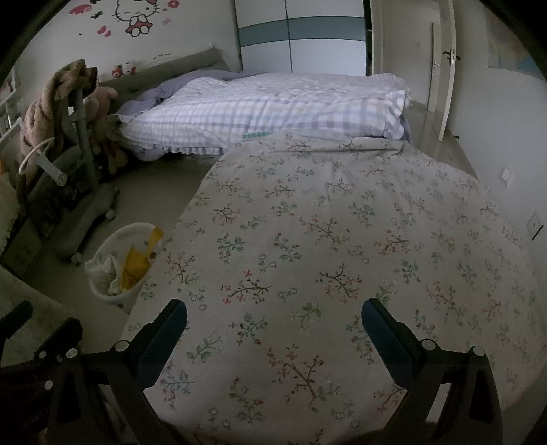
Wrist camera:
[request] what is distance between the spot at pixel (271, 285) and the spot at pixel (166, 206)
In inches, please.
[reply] Approximately 33.9 in.
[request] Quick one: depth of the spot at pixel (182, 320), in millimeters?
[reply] Close to 97 mm.
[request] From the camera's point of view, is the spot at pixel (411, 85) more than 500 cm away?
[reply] No.
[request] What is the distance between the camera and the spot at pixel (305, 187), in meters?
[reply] I'd estimate 0.371 m.
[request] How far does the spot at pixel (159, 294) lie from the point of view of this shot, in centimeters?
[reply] It's about 25.4 cm away.
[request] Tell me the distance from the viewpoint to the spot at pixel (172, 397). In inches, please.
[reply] The spot at pixel (172, 397) sits about 6.3 in away.
